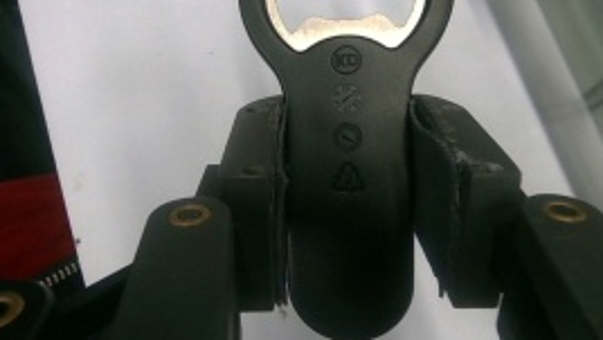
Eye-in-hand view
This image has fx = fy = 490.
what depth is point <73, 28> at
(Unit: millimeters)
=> 187
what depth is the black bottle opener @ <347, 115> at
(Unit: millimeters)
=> 88
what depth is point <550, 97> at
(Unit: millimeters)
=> 148
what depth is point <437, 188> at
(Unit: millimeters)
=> 79
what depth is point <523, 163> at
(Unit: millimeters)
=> 147
